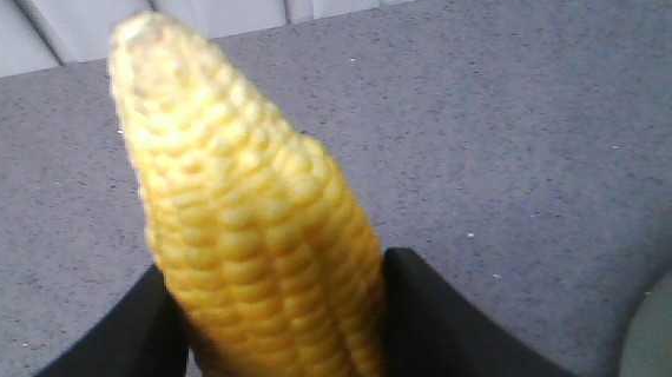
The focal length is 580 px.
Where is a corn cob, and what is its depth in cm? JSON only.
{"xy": [264, 245], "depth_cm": 9.4}
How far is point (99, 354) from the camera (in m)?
0.08
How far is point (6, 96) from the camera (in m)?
0.62
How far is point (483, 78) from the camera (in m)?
0.53
